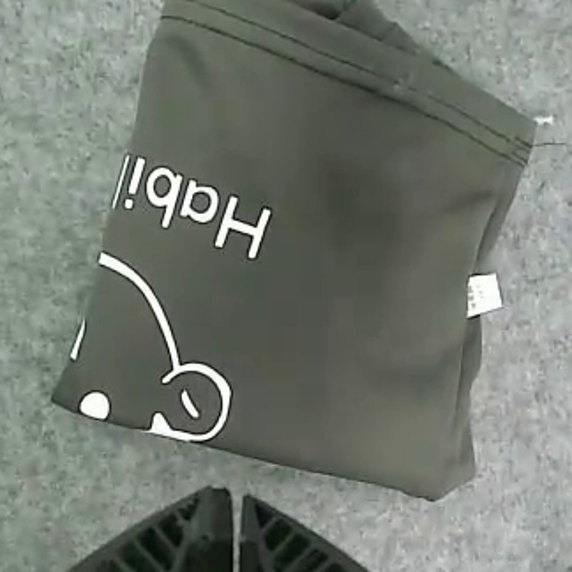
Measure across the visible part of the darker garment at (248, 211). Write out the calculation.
Actual size ≈ 14.1 cm
Endpoints: (118, 181), (484, 267)
Apparent size = √((484 − 118)² + (267 − 181)²) = 376 px
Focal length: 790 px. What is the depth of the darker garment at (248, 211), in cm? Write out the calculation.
Distance = focal length × actual size / apparent size = 790 × 14.1 / 376 = 29.6 cm
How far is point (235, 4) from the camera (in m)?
0.275
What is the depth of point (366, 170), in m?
0.299
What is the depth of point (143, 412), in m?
0.280
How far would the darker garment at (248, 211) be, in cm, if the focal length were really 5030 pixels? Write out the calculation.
Distance = focal length × actual size / apparent size = 5030 × 14.1 / 376 = 188.6 cm
